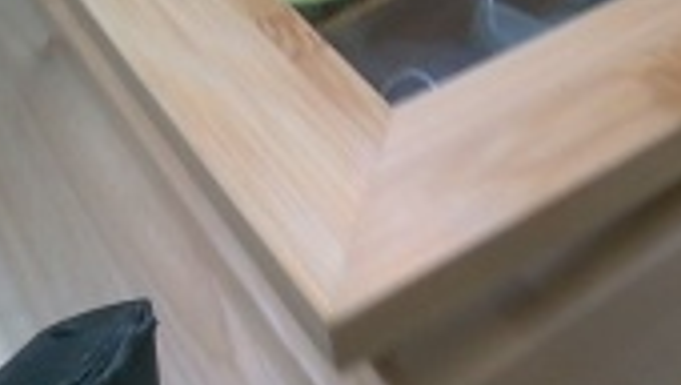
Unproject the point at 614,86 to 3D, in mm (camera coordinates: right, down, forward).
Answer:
(36, -14, 114)

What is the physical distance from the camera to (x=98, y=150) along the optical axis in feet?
0.897

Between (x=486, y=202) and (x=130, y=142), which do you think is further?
(x=130, y=142)

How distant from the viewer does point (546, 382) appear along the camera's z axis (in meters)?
0.135

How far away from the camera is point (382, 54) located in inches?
7.14

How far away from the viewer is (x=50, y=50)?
1.012 feet

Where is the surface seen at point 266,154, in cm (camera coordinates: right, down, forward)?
(-0.9, -0.5, 11.5)

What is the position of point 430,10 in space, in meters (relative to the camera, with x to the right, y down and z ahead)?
(0.019, -0.037, 0.183)

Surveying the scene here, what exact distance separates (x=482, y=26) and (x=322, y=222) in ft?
0.319

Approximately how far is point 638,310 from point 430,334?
0.037m

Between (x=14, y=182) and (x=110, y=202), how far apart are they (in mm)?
35

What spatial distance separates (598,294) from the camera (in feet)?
0.412

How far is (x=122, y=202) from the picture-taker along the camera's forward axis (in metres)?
0.258

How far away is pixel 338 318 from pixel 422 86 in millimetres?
95

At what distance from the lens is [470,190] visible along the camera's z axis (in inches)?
4.17

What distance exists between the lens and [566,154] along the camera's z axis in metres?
0.108

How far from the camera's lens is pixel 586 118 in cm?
11.1

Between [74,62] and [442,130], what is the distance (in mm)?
216

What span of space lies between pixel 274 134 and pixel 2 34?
0.769 feet
